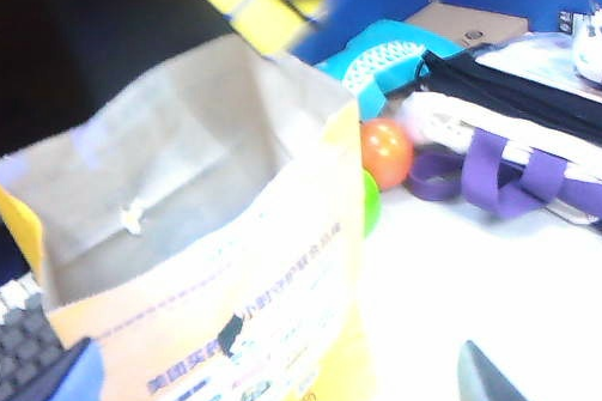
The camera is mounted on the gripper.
- Quick check: fingertips to the bag at pixel (x=187, y=228), along the approach axis, how far?
A. 35 centimeters
B. 18 centimeters
- B
- Do I correct left or right to get aligned with the bag at pixel (x=187, y=228)?
A. left
B. right
- A
